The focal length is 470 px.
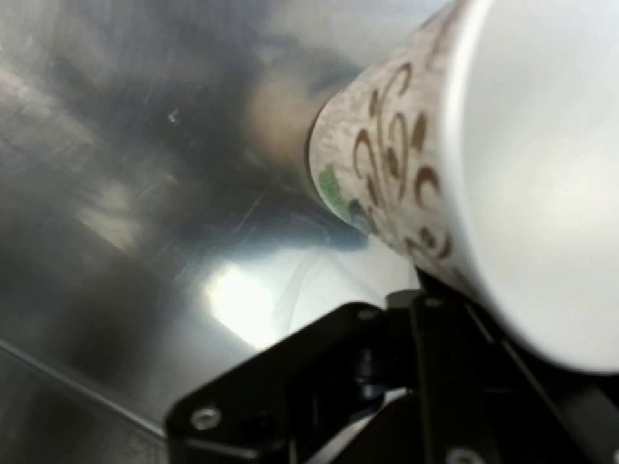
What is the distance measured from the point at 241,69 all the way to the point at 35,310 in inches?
4.42

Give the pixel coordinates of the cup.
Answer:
(380, 147)

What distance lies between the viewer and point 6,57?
6.11 inches

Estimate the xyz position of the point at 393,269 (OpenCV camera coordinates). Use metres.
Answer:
(0.038, 0.017, 0.208)

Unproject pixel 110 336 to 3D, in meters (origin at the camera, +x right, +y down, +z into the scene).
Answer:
(-0.074, 0.039, 0.183)

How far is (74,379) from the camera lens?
0.18 m

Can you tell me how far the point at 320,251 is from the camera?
19.8 centimetres

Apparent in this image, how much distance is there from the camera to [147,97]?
0.550ft

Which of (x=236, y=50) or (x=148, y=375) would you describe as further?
(x=148, y=375)

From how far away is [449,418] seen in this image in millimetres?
75

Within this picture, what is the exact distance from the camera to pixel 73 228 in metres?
0.17

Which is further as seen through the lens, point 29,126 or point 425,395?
point 29,126

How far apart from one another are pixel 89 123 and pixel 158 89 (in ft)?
0.08

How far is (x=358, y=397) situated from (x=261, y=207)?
0.09 meters

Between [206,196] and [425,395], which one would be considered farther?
[206,196]

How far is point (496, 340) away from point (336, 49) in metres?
0.12

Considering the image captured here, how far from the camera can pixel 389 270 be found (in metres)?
0.21

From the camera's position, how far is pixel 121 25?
0.16 metres
